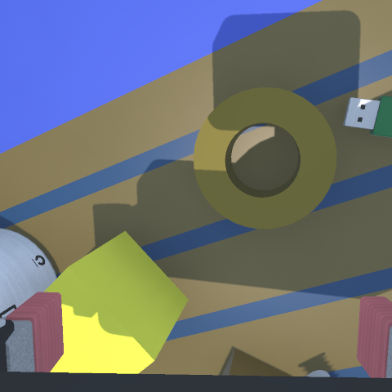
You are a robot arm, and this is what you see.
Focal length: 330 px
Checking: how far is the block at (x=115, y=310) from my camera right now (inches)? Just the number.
5.5
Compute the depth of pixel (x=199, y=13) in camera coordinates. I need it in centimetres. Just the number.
15.7
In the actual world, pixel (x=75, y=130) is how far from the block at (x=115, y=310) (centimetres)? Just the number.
9.8
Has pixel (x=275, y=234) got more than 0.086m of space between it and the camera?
yes
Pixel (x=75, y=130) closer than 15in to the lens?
yes
